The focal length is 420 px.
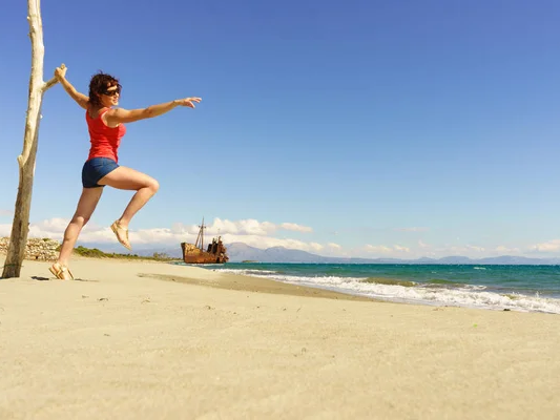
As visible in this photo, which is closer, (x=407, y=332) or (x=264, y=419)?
(x=264, y=419)

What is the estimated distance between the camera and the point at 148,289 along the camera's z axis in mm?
5243

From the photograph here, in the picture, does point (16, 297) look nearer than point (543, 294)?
Yes

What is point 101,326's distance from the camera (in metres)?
2.74

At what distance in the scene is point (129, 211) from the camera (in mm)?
5004

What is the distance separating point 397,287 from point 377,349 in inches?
513

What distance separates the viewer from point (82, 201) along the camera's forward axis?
5457 mm

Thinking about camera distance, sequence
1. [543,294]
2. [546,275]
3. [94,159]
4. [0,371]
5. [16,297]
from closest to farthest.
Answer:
[0,371] → [16,297] → [94,159] → [543,294] → [546,275]

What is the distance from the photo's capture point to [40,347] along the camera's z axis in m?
2.20

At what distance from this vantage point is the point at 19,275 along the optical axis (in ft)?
19.6

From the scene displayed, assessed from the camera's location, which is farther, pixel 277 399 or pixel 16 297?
pixel 16 297

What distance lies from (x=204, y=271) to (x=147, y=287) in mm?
8805

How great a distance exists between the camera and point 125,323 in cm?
284

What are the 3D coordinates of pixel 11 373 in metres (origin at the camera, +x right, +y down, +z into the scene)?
(-1.12, 0.68, 1.76)

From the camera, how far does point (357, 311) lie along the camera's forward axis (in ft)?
13.6

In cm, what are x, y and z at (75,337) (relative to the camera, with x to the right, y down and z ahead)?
(-118, 74, 243)

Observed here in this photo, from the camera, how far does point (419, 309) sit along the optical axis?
15.7 feet

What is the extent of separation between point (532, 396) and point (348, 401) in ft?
2.47

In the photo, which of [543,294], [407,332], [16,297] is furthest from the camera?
[543,294]

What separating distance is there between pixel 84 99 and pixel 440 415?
547 cm

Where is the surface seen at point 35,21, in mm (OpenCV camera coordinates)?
(-3720, -2866, 6398)

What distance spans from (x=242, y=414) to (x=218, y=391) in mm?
227

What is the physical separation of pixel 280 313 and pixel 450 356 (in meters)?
1.69
